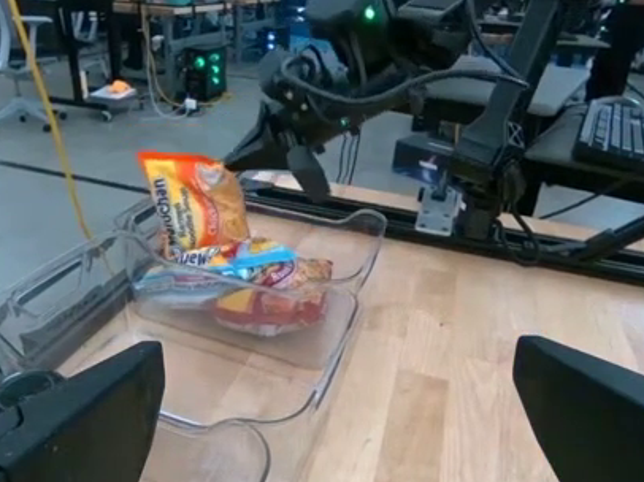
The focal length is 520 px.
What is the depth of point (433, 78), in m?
0.494
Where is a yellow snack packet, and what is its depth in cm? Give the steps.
Pixel: (197, 195)
Endpoints: (185, 154), (208, 245)
Span in the image = √((208 − 185)² + (245 − 154)²) = 94 px
Real span ≈ 9.6 cm
Distance from the camera = focal length × real span / span in the image = 520 × 9.6 / 94 = 53.1 cm
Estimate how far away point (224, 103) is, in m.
4.751
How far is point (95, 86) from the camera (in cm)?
433.2
